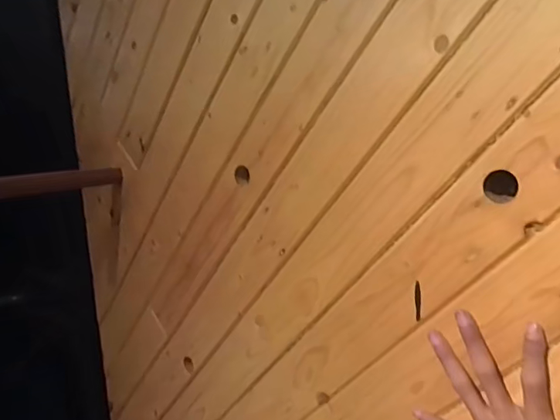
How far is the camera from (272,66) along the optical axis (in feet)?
1.805

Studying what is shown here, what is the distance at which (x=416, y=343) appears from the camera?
1.532 feet

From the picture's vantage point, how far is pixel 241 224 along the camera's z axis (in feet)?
2.030

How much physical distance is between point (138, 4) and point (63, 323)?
88.8 cm

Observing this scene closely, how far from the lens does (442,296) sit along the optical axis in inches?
17.40

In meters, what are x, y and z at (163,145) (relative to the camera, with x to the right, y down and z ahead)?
(-0.176, -0.097, 0.723)

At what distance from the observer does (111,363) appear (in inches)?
37.28

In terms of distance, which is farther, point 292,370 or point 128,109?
point 128,109

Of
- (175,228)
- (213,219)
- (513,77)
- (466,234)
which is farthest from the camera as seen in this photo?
(175,228)

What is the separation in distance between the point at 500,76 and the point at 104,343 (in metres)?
0.864

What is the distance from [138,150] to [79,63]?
0.643 ft

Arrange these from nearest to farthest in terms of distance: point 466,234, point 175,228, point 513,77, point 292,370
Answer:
1. point 513,77
2. point 466,234
3. point 292,370
4. point 175,228

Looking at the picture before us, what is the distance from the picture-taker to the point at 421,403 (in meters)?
0.477

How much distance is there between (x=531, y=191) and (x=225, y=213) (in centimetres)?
37.8

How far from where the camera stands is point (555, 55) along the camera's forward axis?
349 mm

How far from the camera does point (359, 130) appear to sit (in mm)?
477

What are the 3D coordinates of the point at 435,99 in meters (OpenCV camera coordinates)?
(0.134, -0.096, 0.416)

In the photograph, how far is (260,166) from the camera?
58.1cm

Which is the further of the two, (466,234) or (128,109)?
(128,109)

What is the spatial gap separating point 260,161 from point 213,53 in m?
0.149

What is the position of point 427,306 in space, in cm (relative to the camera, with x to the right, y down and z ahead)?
(13.9, 9.1, 45.5)

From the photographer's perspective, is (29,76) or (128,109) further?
(29,76)

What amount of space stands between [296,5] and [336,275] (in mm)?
291
